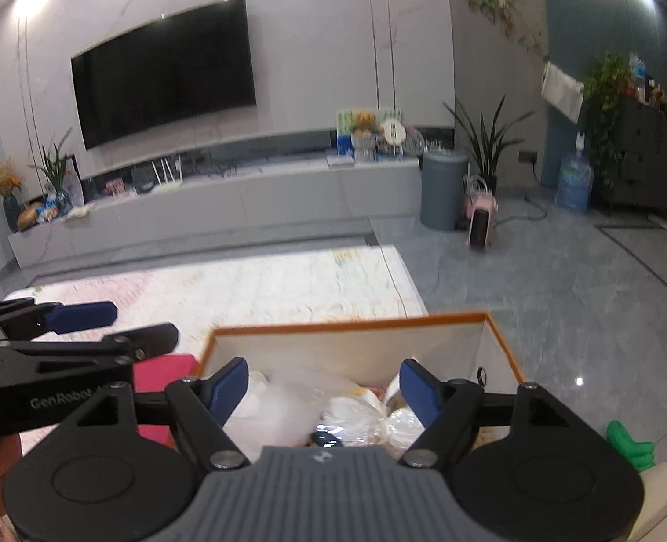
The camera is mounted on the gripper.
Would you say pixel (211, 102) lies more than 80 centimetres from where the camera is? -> yes
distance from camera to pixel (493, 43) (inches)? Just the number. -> 58.8
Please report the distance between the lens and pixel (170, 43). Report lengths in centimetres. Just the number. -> 133.2
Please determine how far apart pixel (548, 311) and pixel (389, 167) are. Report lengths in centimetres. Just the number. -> 104.9
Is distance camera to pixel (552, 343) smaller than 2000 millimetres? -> yes
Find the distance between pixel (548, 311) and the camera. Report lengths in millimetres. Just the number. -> 1047
